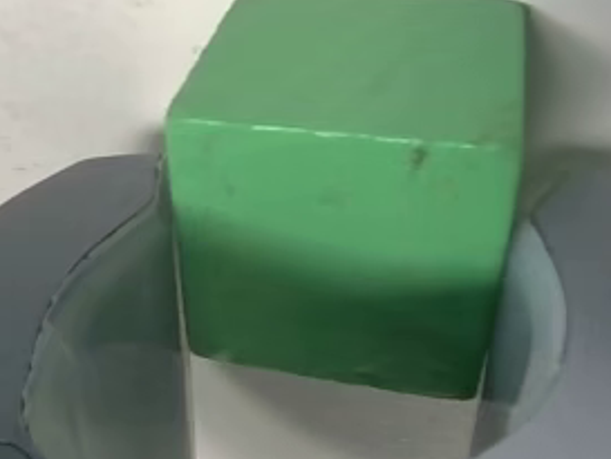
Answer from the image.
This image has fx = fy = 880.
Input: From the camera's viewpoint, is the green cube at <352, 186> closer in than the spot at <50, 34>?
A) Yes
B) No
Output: A
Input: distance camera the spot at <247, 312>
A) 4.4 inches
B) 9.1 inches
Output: A
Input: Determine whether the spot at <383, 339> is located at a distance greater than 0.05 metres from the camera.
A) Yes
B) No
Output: A
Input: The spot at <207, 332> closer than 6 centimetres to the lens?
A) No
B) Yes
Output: A
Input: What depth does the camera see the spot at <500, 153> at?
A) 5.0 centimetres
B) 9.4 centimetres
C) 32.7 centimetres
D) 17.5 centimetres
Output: B
